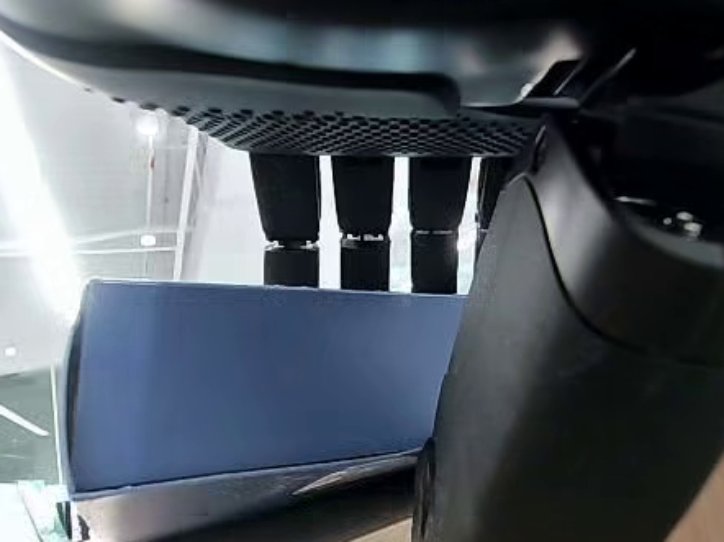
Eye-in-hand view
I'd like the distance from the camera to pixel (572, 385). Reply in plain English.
About 5.8 cm.

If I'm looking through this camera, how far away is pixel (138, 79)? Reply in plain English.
The depth is 6.3 cm.

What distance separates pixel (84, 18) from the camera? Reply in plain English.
5.4 cm or so.

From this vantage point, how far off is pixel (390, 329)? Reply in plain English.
10.9 cm.

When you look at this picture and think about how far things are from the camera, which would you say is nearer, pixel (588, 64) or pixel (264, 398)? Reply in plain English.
Closer: pixel (588, 64)

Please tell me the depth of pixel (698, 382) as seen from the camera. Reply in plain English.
Approximately 5.3 cm.

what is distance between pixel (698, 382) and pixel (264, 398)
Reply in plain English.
I get 7.4 cm.

